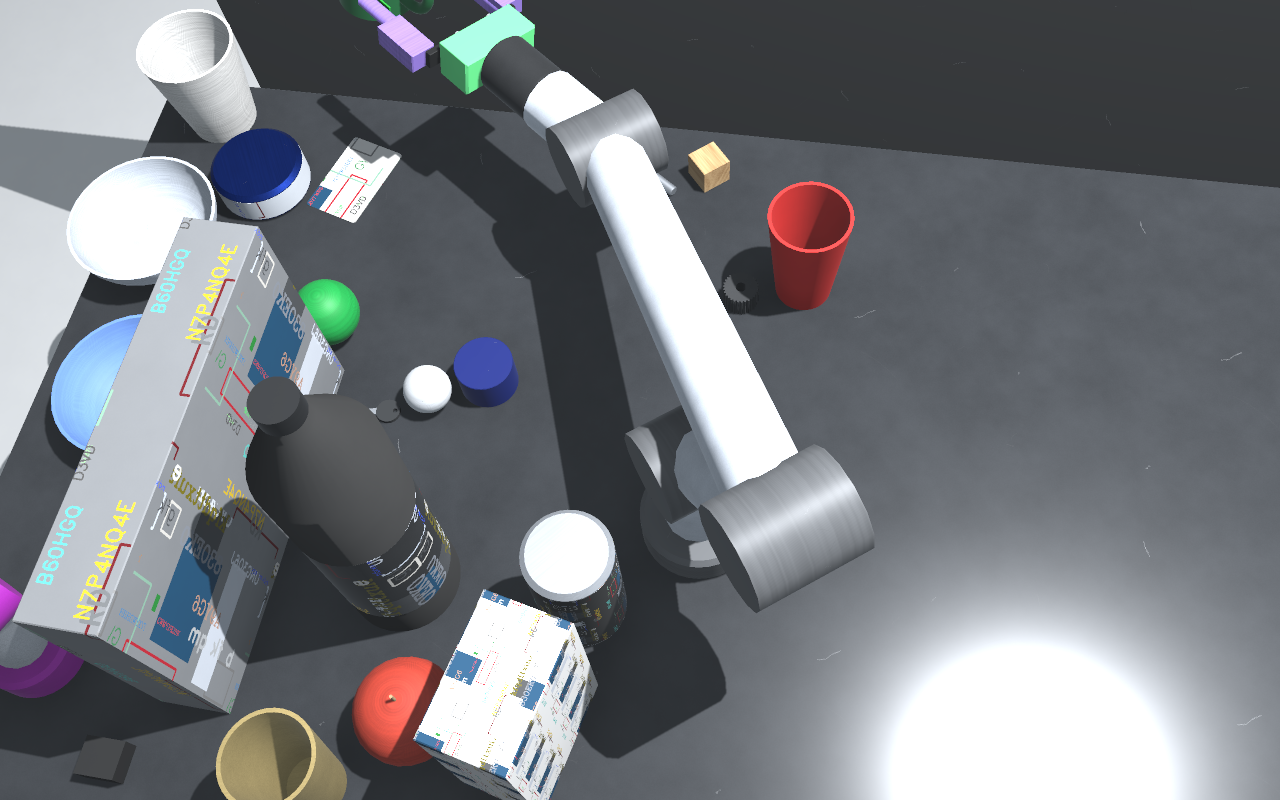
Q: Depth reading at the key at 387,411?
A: 1.005 m
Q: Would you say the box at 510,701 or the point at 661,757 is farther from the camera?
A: the point at 661,757
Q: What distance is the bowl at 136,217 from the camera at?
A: 1.109 m
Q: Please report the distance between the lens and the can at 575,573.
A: 0.806 m
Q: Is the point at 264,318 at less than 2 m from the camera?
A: yes
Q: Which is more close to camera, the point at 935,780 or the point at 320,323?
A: the point at 935,780
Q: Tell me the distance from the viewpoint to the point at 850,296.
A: 1.031 m
